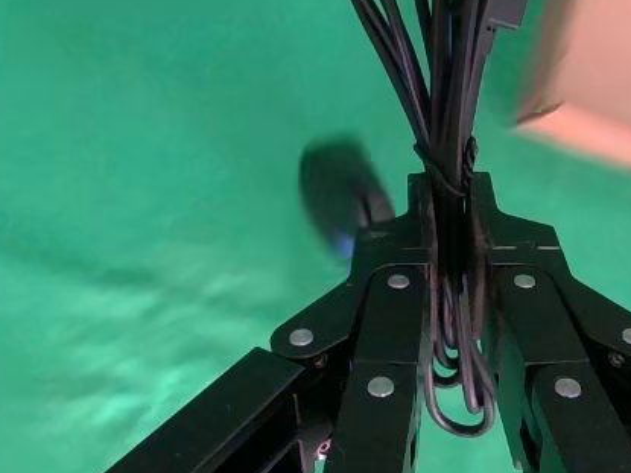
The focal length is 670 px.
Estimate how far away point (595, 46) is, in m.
0.40
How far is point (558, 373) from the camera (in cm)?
9.1
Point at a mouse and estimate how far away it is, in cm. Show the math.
Location: (338, 193)
Edges: (303, 211), (379, 176)
Size in the image = √((379 − 303)² + (211 − 176)²) = 84 px
Actual size ≈ 4.6 cm
Depth = focal length × actual size / size in the image = 670 × 4.6 / 84 = 36.7 cm
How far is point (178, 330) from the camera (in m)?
0.34
